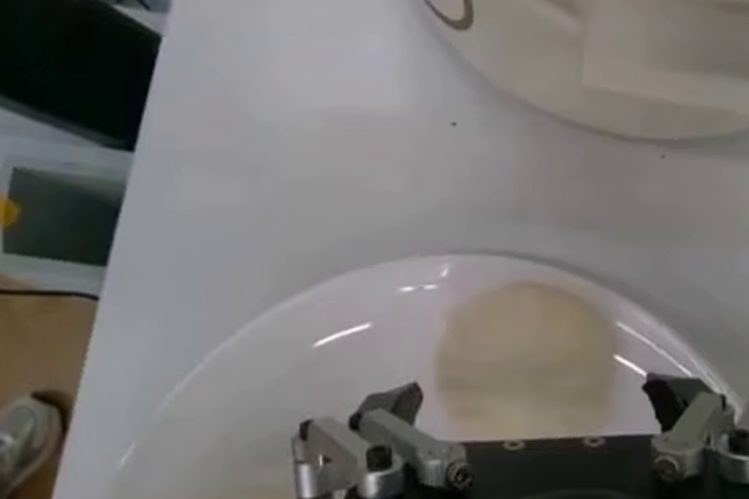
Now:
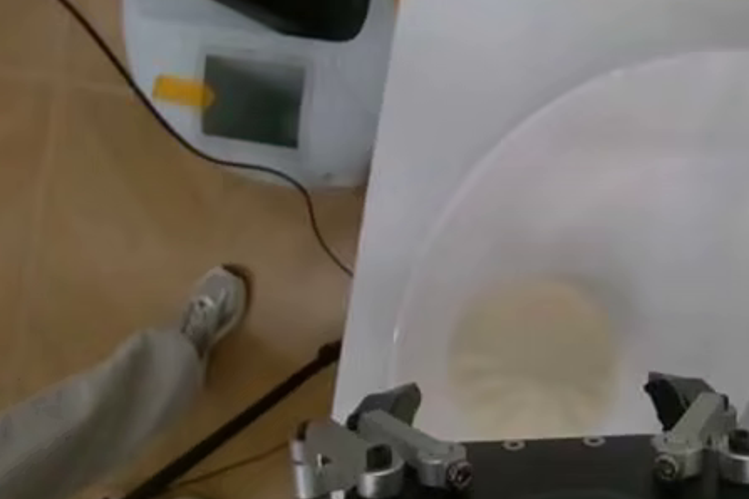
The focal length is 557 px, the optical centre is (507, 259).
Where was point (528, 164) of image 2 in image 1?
[249, 367]
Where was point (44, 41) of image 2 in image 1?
out of view
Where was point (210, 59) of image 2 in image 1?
[18, 173]
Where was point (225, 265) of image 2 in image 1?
[36, 393]
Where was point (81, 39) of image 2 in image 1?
out of view
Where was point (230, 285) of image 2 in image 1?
[38, 417]
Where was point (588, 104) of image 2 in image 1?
[313, 303]
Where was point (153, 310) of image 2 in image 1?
out of view
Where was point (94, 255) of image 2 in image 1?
out of view
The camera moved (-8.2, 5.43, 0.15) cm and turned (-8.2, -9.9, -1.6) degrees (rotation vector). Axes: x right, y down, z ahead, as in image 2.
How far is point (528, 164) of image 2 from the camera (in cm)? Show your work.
Same point in image 1: (249, 367)
Lens distortion: small
With the camera's turn undone = (249, 367) rotated by (8.2, 9.9, 1.6) degrees = (360, 276)
Shift in x = 360 - 528 = -168 px
Pixels from centre = 360 - 507 = -147 px
Depth = (focal length * move right - pixels from centre * move ahead) / shift = (557 * (-8.2) - (-147) * 0.15) / (-168) = (-4567.4 - (-22.05)) / (-168) = -4545.35 / (-168) = 27.1 cm
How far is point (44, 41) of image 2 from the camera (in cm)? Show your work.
Same point in image 1: out of view, so can't triangulate
Depth by eye: about 119.0 cm
